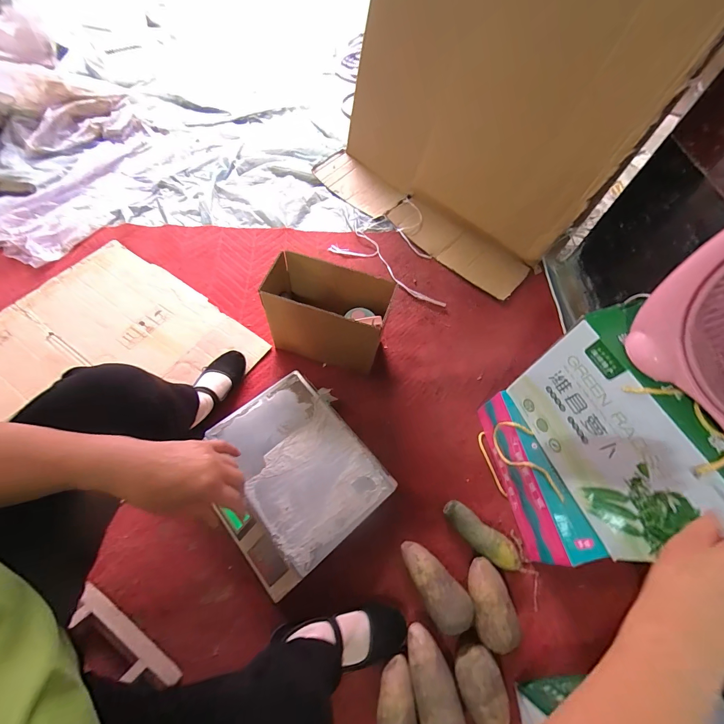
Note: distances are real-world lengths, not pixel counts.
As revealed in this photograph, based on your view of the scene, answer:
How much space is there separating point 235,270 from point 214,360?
0.337m

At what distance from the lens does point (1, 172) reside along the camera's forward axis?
1.200 metres

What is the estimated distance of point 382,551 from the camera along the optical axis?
2.329 ft

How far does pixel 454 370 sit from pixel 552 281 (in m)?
0.520

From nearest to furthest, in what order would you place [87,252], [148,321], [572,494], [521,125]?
[572,494] < [148,321] < [87,252] < [521,125]

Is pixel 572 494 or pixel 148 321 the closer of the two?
pixel 572 494

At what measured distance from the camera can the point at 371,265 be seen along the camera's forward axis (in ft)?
3.538

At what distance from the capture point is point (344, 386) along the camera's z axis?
0.884 metres

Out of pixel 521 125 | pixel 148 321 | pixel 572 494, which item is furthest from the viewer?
pixel 521 125

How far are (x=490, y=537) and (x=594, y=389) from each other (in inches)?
14.08

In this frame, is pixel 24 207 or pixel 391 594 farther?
pixel 24 207

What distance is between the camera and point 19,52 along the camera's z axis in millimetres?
1493

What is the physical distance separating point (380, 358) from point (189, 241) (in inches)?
28.83

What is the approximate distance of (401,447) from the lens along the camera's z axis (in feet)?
2.707

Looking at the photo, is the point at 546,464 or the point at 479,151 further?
the point at 479,151

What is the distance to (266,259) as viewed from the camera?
3.439 ft

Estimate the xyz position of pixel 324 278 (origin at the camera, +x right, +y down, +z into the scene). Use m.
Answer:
(-0.087, -0.194, 0.776)

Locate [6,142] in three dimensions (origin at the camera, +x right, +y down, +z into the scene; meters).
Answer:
(-1.349, -0.832, 1.267)

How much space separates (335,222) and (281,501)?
3.107 ft

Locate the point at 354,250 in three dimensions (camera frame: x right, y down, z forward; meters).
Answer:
(-0.024, -0.366, 1.100)

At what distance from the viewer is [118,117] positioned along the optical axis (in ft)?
4.342

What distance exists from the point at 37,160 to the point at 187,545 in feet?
5.063

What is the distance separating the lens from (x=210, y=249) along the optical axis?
1.064 meters
